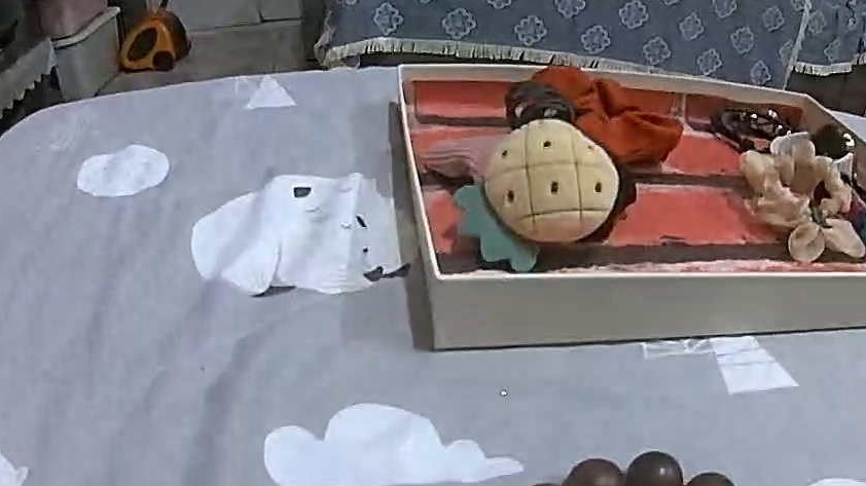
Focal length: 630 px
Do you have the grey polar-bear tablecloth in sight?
yes
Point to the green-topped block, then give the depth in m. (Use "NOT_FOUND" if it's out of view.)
NOT_FOUND
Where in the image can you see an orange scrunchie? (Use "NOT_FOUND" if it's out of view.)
[619, 111]
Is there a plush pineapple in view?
yes
